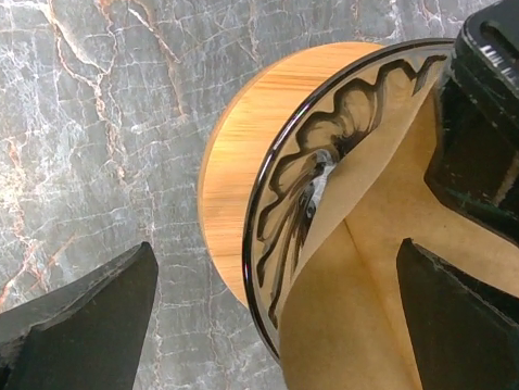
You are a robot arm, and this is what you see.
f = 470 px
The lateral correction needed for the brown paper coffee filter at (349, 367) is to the right.
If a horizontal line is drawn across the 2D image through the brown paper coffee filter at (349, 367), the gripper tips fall above it.
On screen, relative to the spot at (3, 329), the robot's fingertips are higher.
